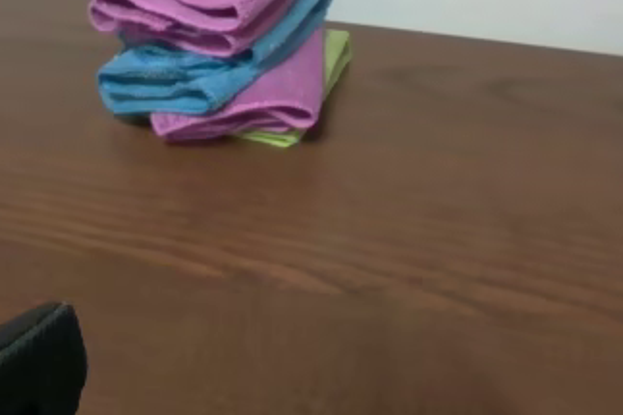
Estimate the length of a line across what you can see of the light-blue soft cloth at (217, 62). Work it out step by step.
True size ≈ 15.9 cm
Opposite edges: (105, 101), (316, 28)
Apparent size = √((316 − 105)² + (101 − 28)²) = 223 px
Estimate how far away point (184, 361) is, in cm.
28.5
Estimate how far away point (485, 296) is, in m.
0.330
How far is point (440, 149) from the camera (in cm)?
44.8
